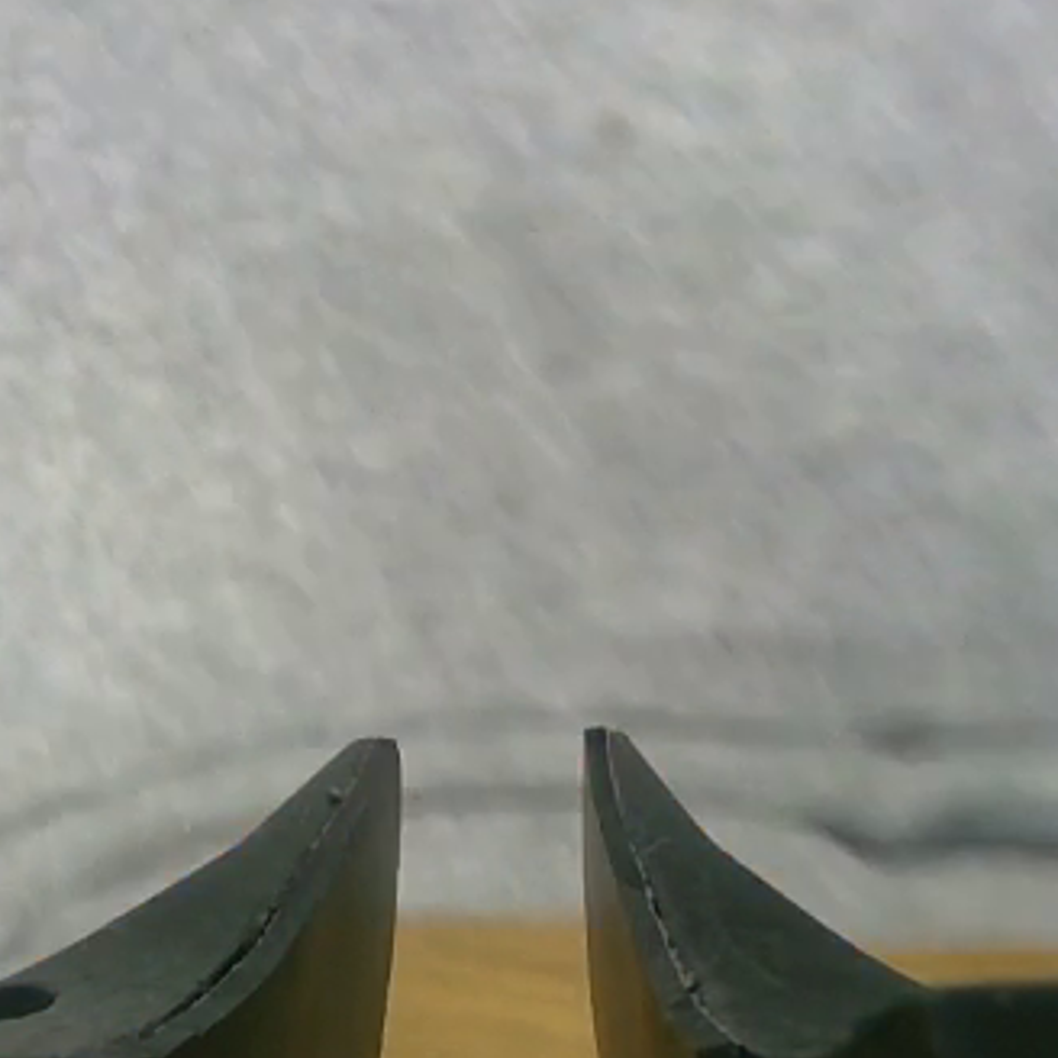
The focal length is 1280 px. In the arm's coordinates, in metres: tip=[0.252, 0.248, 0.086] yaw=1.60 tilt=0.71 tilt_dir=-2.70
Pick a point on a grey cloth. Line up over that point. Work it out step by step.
Grey cloth: at (895, 317)
Where the gripper would land: (628, 631)
Offset right in the image ≈ 0.039 m
Offset up in the image ≈ 0.050 m
Image right, in the arm's axes = (cos(yaw), sin(yaw)) = (cos(1.60), sin(1.60)) = (-0.029, 1.000)
Image up, in the arm's axes = (-sin(yaw), cos(yaw)) = (-1.000, -0.029)
Move = offset right × image right + offset up × image up = 0.039 × (-0.029, 1.000) + 0.050 × (-1.000, -0.029) = (-0.051, 0.038) m
New position = tip + move = (0.252, 0.248) + (-0.051, 0.038) = (0.201, 0.286) m
Length of the move = √((-0.051)² + 0.038²) = 0.064 m
Lined up already (within 0.02 m)? 0.064 ≥ 0.02, so no
